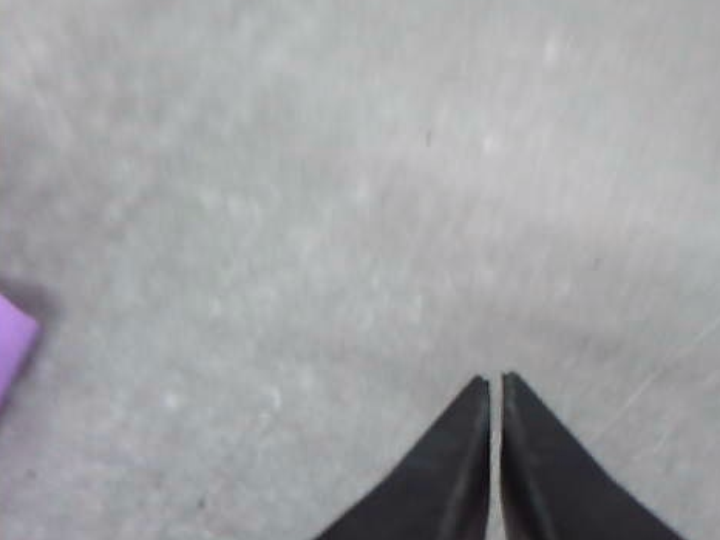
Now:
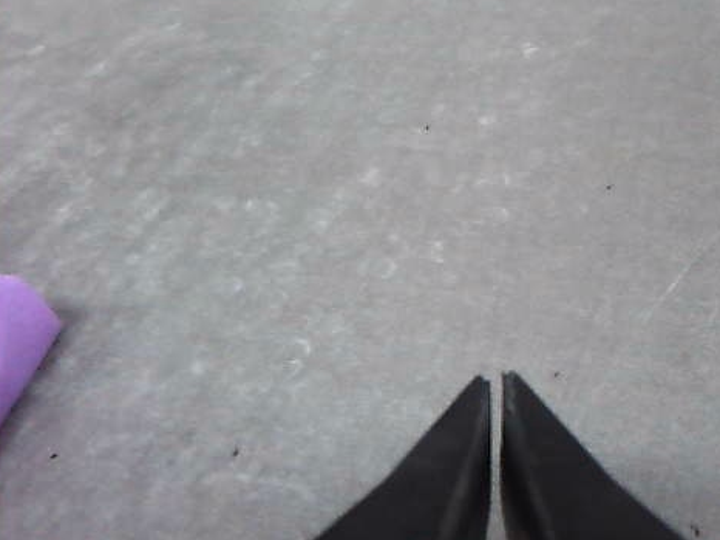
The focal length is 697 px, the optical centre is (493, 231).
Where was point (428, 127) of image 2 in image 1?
[429, 138]
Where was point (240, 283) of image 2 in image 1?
[218, 306]
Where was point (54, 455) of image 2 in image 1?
[33, 473]
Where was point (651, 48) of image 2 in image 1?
[679, 80]
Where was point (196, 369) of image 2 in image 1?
[171, 402]
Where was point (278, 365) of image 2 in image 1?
[248, 415]
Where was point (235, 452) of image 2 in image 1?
[202, 505]
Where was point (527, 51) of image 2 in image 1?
[550, 52]
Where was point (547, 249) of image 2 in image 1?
[523, 330]
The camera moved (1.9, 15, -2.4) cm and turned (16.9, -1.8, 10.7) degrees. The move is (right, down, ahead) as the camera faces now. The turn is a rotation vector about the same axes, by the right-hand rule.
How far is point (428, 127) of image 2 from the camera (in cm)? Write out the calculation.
Match in image 1: (429, 138)
Lens distortion: small
With the camera's turn undone = (429, 138) rotated by (-16.9, 1.8, -10.7) degrees = (454, 356)
Shift in y = 356 - 127 = 229 px
Pixels from centre = 356 - 231 = 125 px
Depth = (focal length × move down - pixels from centre × move ahead) / shift = (697 × 15 - 125 × (-2.4)) / 229 = (10455 - (-300)) / 229 = 10755 / 229 = 47.0 cm
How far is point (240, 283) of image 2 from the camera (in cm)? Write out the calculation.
Match in image 1: (218, 306)
Lens distortion: small
With the camera's turn undone = (218, 306) rotated by (-16.9, 1.8, -10.7) degrees = (260, 578)
Shift in y = 578 - 283 = 295 px
Pixels from centre = 578 - 231 = 347 px
Depth = (focal length × move down - pixels from centre × move ahead) / shift = (697 × 15 - 347 × (-2.4)) / 295 = (10455 - (-832.8)) / 295 = 11287.8 / 295 = 38.3 cm
